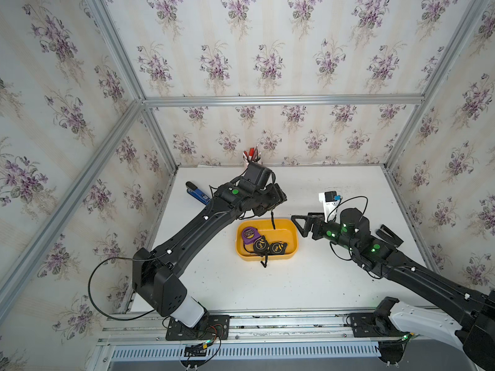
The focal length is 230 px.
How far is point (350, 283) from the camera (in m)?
0.84
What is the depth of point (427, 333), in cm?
54.3
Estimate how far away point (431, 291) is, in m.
0.47
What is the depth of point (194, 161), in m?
1.24
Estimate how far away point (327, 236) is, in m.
0.66
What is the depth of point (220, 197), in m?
0.53
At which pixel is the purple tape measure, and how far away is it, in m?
(249, 234), 0.934 m
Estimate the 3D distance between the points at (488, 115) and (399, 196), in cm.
52.5
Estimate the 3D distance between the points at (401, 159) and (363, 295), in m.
0.74
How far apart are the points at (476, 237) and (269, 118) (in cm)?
91.2
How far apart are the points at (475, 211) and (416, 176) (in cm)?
33.0
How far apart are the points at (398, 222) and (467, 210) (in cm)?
27.8
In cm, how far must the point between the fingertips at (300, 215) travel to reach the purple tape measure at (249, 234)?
28.2
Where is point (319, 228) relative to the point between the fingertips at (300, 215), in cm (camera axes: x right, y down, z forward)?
4.4, 2.4, -9.6
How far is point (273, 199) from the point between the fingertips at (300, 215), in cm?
12.1
